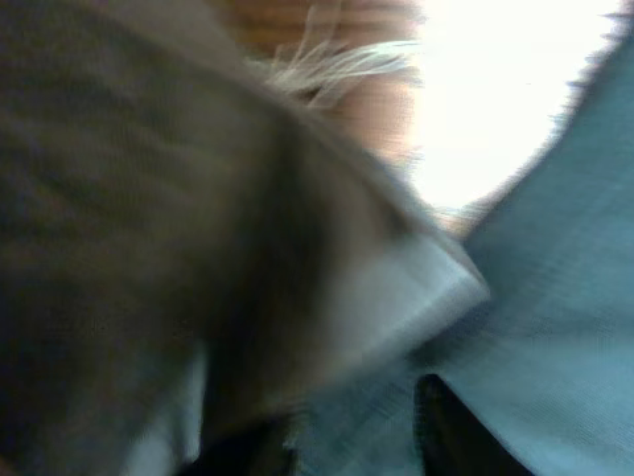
Suppose the picture is rotated 270 degrees clockwise. Is the grey garment at (616, 364) then in the top or bottom half?
Answer:
top
Suppose the planner flips the frame vertically. Which side, right or left, holds the cloth at (196, 262)?
Answer:
left
